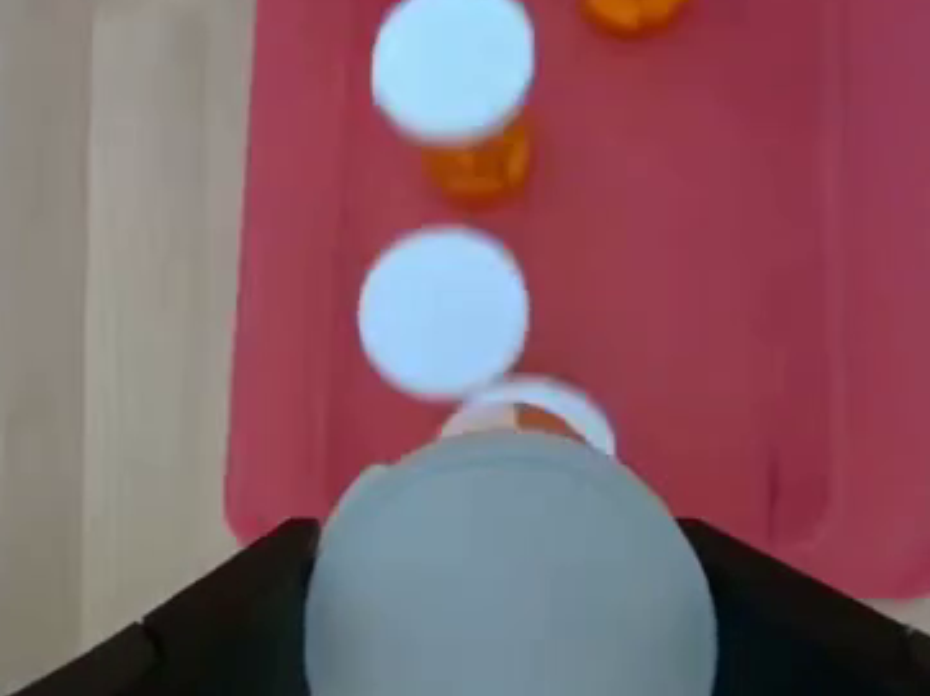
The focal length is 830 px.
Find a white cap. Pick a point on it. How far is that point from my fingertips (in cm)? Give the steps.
Where the fingertips would meet: at (464, 556), depth ≈ 11.0 cm
White cap: at (450, 73), depth ≈ 22.7 cm
Forward = object depth − fingertip depth = 22.7 − 11.0 = 11.7 cm
Right of the fingertips ≈ 0.7 cm
Down from the fingertips ≈ -11.2 cm
Straight-line distance = √(forward² + right² + down²) = √(11.7² + 0.7² + (-11.2)²) = 16.2 cm
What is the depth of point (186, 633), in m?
0.072
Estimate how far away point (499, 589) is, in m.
0.087
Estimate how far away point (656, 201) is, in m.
0.281
